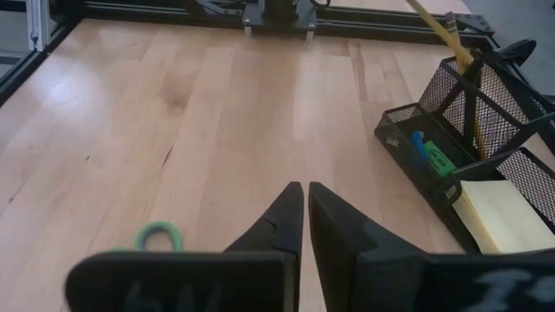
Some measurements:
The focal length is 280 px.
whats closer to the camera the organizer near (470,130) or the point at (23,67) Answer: the organizer near (470,130)
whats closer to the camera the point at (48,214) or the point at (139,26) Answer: the point at (48,214)
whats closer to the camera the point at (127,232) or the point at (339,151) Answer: the point at (127,232)
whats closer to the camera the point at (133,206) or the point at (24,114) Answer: the point at (133,206)
